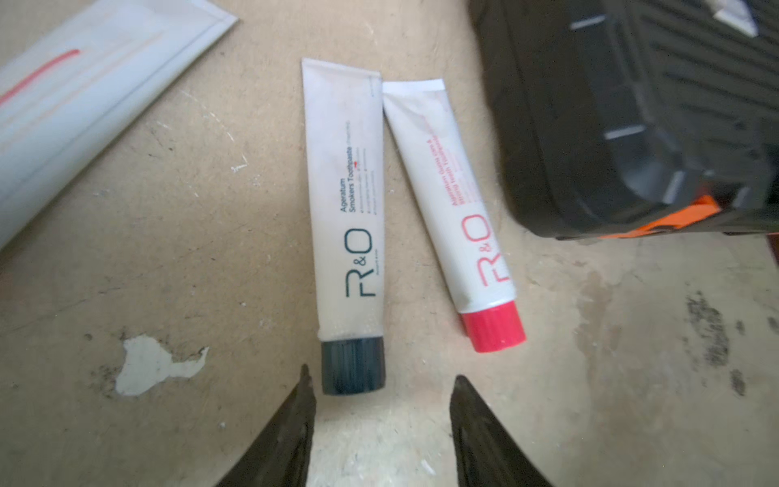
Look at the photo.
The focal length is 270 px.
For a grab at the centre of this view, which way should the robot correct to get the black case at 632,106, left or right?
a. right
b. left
a. right

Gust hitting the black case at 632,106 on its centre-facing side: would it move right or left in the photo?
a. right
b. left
a. right

